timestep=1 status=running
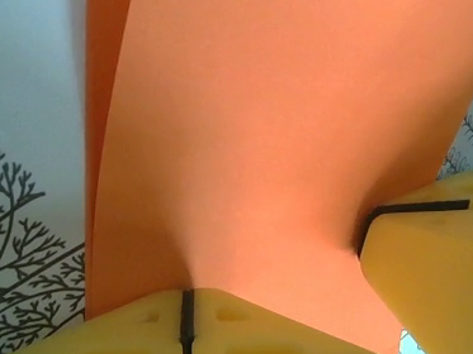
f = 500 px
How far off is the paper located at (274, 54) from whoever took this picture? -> ~86 mm
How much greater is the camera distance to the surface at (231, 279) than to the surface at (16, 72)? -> ~39 mm
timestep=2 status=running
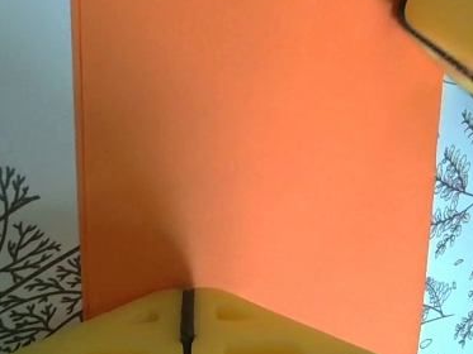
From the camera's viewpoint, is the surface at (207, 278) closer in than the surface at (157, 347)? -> no
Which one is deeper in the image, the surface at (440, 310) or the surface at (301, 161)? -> the surface at (440, 310)
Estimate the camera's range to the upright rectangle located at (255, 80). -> ~91 mm
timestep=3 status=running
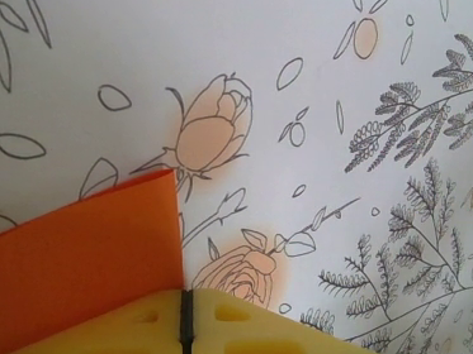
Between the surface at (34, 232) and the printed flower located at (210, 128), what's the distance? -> ~35 mm
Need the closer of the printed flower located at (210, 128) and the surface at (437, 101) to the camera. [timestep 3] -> the printed flower located at (210, 128)
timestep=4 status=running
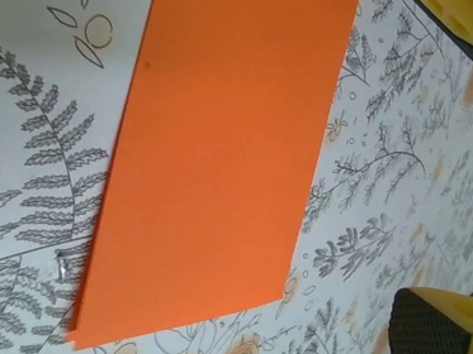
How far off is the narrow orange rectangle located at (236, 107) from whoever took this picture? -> ~151 mm
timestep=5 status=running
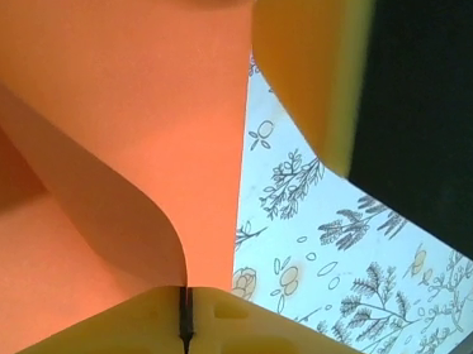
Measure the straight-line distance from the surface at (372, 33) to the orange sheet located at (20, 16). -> ~64 mm
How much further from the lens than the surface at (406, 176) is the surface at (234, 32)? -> ~44 mm
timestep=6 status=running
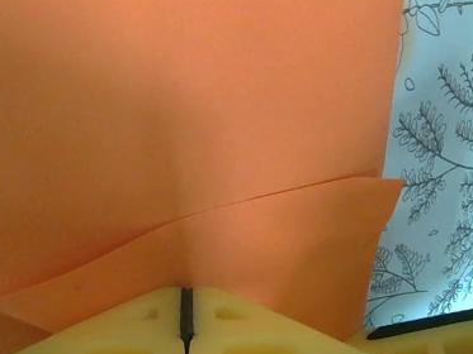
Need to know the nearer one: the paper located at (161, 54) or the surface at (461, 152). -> the paper located at (161, 54)
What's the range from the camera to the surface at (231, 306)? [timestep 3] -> ~84 mm
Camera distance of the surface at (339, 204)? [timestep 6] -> ~119 mm
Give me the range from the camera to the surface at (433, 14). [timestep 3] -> ~131 mm
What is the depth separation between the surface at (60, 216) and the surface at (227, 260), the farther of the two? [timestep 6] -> ~26 mm
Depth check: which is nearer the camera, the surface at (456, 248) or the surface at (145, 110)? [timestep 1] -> the surface at (145, 110)
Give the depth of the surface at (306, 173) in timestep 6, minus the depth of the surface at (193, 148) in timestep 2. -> 23 mm
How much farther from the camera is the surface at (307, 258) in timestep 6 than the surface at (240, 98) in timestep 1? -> 32 mm
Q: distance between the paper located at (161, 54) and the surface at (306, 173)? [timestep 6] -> ~46 mm
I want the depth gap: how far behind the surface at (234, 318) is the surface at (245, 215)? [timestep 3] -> ~21 mm
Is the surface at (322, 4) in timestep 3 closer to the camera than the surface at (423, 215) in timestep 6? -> yes
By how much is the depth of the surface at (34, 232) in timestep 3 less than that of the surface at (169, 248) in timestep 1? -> 20 mm
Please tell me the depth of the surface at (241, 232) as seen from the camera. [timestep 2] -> ~100 mm
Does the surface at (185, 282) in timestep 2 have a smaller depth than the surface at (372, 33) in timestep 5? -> no
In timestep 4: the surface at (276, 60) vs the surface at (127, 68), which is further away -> the surface at (276, 60)
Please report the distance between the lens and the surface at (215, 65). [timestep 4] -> ~136 mm
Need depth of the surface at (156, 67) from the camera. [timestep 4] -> ~119 mm
